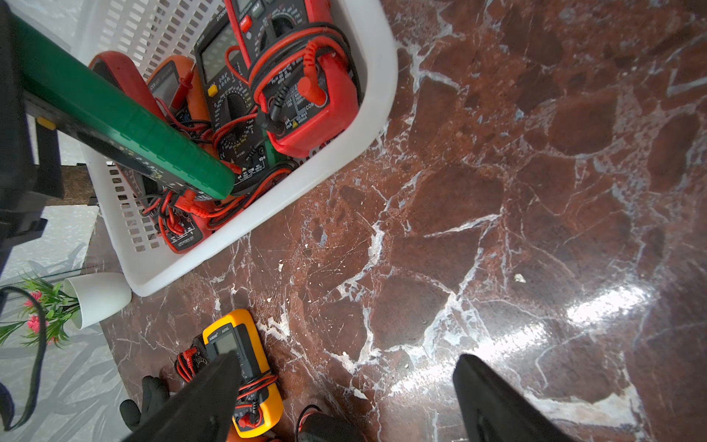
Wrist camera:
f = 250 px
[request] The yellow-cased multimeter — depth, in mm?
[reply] Somewhere near 322 millimeters.
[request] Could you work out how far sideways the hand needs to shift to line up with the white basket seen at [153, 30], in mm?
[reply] About 211 millimeters to the left.
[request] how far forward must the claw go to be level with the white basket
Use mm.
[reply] The white basket is 263 millimeters ahead.
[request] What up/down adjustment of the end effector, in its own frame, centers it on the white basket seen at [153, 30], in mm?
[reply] Shift 142 millimeters up.
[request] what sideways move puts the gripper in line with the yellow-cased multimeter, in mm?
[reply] 149 millimeters to the left, approximately.
